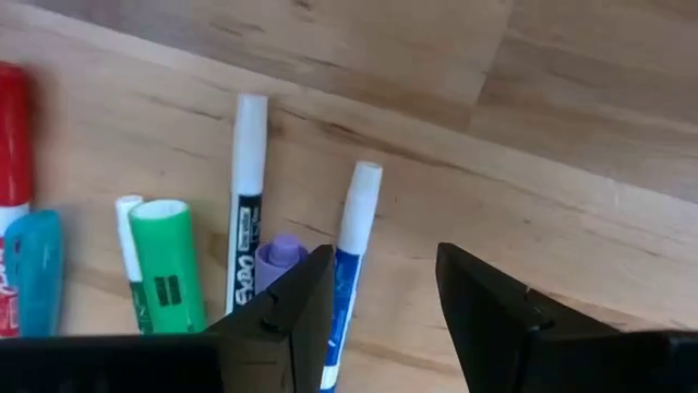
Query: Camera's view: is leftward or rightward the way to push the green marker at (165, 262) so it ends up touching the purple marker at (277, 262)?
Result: rightward
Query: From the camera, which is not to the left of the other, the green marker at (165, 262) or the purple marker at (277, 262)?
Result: the purple marker
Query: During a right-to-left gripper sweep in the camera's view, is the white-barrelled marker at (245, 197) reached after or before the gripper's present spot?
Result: after
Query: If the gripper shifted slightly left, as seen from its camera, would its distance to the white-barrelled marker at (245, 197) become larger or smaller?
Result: smaller
